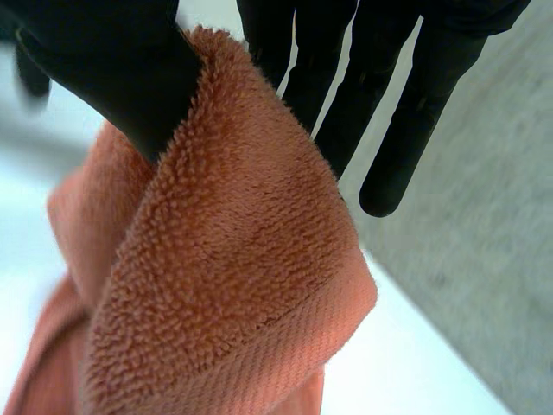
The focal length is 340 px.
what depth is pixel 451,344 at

0.621 m

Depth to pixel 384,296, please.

0.627 m

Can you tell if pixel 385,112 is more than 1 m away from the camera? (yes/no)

no

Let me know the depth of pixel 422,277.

0.655 m

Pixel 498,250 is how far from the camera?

0.579 m

